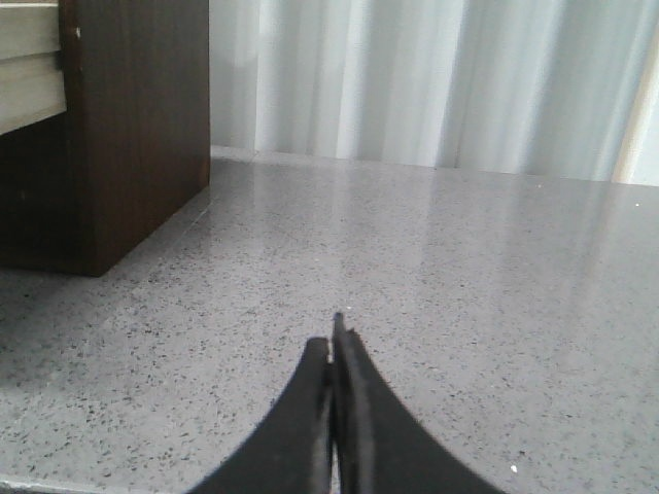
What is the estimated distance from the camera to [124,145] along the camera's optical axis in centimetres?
37.2

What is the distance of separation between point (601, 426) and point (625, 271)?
0.24m

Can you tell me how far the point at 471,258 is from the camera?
1.476ft

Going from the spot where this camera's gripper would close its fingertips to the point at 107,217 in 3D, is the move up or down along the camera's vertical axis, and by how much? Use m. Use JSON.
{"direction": "up", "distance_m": 0.044}

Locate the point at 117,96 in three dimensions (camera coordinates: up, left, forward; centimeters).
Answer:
(9.7, 14.5, 35.5)

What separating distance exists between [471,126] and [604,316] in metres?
0.45

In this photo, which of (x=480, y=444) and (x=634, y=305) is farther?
(x=634, y=305)

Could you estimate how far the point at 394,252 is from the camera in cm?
44.7

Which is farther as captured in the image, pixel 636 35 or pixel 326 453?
pixel 636 35

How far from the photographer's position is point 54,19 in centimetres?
29.6

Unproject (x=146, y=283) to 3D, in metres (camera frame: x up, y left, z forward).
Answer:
(-0.034, 0.126, 0.357)

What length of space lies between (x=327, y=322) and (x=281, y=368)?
0.06m

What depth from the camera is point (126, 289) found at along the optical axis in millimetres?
347

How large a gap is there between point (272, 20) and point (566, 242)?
48.6 centimetres

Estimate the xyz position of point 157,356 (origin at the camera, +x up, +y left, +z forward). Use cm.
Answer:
(-6.7, 9.4, 28.3)

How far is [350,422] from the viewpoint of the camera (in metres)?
0.08

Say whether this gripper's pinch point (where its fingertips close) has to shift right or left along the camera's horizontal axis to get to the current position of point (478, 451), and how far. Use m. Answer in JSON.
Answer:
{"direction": "right", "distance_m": 0.067}

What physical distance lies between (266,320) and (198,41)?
0.31m

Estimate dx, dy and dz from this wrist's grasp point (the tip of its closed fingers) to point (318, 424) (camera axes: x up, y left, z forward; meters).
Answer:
(0.003, 0.004, -0.039)

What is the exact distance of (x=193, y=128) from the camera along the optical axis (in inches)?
20.23

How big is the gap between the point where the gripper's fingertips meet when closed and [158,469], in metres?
0.14

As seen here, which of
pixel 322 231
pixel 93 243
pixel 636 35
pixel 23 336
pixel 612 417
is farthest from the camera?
pixel 636 35

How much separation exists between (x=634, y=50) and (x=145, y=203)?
26.58 inches

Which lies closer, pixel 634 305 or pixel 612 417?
pixel 612 417

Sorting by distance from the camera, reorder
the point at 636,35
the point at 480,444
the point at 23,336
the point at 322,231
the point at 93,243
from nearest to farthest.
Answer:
1. the point at 480,444
2. the point at 23,336
3. the point at 93,243
4. the point at 322,231
5. the point at 636,35

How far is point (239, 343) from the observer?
301 mm

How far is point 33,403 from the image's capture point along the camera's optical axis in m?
0.24
